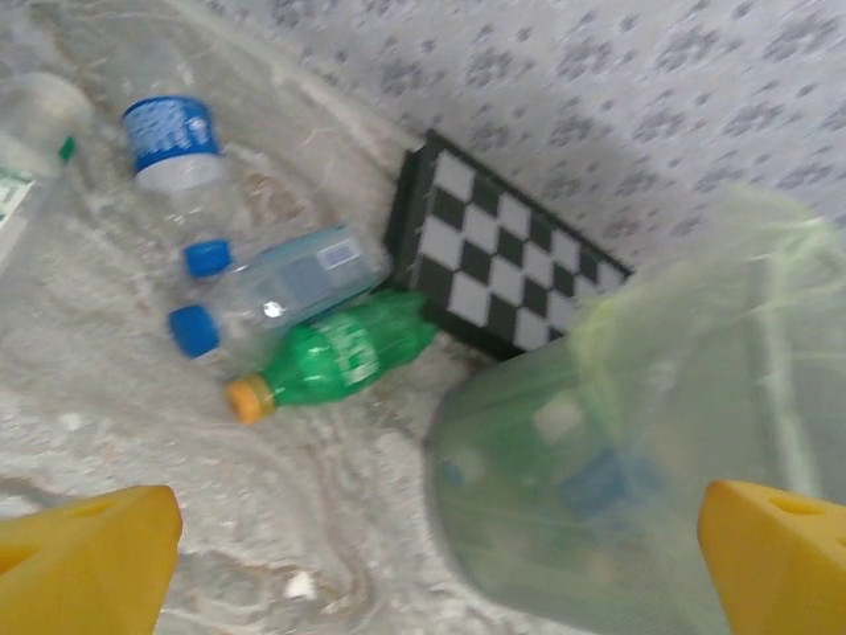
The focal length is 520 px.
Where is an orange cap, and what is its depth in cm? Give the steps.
Location: (247, 393)
Opposite edges: (240, 379), (260, 418)
Apparent size = sqrt((260 - 240)**2 + (418 - 379)**2) = 44 px
Actual size ~ 2.8 cm
Depth = focal length * actual size / apparent size = 520 * 2.8 / 44 = 33.1 cm
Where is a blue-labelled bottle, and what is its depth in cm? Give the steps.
Location: (321, 270)
Opposite edges: (190, 357), (360, 237)
Apparent size = sqrt((360 - 190)**2 + (357 - 237)**2) = 208 px
Actual size ~ 14.5 cm
Depth = focal length * actual size / apparent size = 520 * 14.5 / 208 = 36.2 cm
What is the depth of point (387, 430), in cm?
42.5
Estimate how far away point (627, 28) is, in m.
0.44
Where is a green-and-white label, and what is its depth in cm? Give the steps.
Location: (357, 356)
Opposite edges: (335, 317), (367, 378)
Apparent size = sqrt((367 - 335)**2 + (378 - 317)**2) = 69 px
Actual size ~ 4.8 cm
Depth = focal length * actual size / apparent size = 520 * 4.8 / 69 = 36.2 cm
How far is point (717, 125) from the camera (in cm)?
51.8
